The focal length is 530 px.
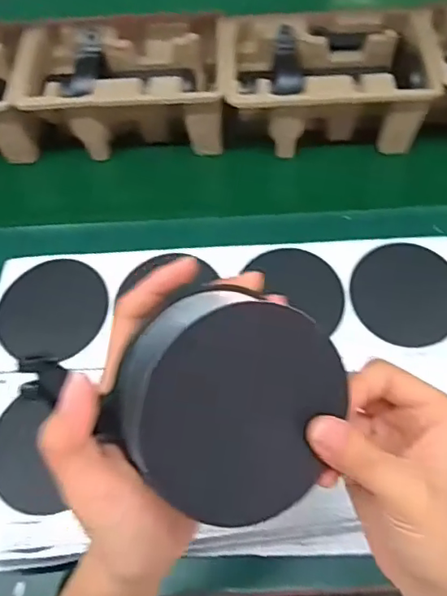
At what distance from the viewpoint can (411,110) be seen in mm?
560

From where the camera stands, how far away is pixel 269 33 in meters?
0.600

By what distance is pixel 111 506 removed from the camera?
232mm

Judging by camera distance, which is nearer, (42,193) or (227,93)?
(227,93)

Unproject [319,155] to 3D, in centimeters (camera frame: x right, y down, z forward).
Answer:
(12.3, -18.2, 65.7)

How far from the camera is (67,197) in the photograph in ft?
2.330

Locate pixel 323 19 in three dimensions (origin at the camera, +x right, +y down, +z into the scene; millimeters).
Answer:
(119, -329, 590)

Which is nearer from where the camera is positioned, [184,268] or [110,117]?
[184,268]

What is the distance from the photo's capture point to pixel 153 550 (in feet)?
0.825

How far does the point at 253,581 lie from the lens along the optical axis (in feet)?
1.647

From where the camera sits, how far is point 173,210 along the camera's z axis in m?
0.720

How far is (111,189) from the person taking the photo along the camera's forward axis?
70.9 cm

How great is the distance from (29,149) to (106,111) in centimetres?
12.7

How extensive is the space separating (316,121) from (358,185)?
125mm

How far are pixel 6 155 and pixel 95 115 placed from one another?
0.459 ft

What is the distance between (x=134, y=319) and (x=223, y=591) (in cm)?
34.3

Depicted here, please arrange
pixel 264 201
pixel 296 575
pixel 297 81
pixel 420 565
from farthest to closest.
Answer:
1. pixel 264 201
2. pixel 297 81
3. pixel 296 575
4. pixel 420 565

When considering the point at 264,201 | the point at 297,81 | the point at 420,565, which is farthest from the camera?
the point at 264,201

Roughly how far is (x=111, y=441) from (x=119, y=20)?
529mm

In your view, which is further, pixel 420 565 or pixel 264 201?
pixel 264 201

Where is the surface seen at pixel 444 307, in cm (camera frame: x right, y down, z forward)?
(19.0, 0.7, 45.4)

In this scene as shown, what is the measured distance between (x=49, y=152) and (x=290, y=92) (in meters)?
0.318

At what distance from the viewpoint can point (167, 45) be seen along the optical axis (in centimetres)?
59.8
